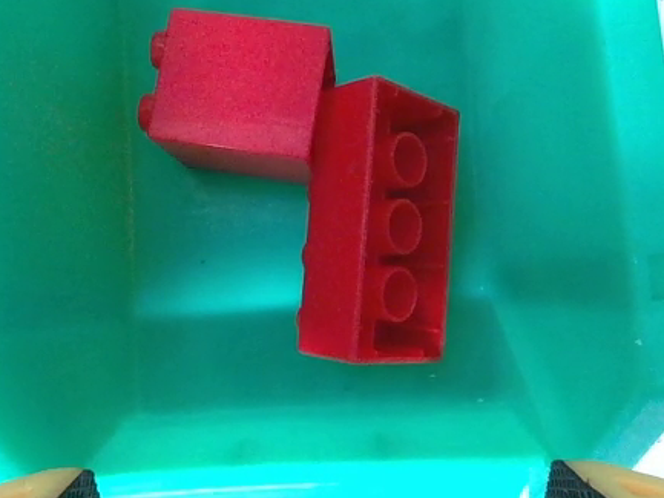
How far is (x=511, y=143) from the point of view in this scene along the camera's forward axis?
0.474 feet

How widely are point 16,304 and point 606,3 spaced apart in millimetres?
114

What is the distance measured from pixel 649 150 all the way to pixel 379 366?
0.308ft

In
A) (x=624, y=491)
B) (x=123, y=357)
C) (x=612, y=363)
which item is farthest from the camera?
(x=123, y=357)

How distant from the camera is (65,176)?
132mm

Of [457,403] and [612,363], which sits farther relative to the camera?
[457,403]

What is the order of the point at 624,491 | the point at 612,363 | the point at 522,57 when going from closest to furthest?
the point at 624,491 → the point at 612,363 → the point at 522,57

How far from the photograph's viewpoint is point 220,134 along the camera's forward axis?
0.14 meters

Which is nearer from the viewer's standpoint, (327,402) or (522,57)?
(522,57)

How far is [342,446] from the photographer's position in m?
0.13

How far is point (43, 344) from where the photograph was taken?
0.12 m

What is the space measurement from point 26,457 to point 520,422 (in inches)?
4.36

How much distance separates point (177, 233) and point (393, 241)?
0.06m

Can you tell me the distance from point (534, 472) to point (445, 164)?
0.07 m

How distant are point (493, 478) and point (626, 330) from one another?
0.05 m

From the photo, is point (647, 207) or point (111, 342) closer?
point (647, 207)

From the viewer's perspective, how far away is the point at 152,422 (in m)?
0.16

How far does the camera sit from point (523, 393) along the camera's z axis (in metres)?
0.15

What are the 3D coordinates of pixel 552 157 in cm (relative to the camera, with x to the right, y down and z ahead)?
(4.4, -1.8, 12.0)

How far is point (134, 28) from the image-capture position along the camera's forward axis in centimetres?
17.3

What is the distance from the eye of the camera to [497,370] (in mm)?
165

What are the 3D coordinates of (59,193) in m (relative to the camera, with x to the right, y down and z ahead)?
(-0.059, -0.012, 0.128)

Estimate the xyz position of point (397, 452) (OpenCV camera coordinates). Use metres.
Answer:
(0.014, 0.044, 0.129)
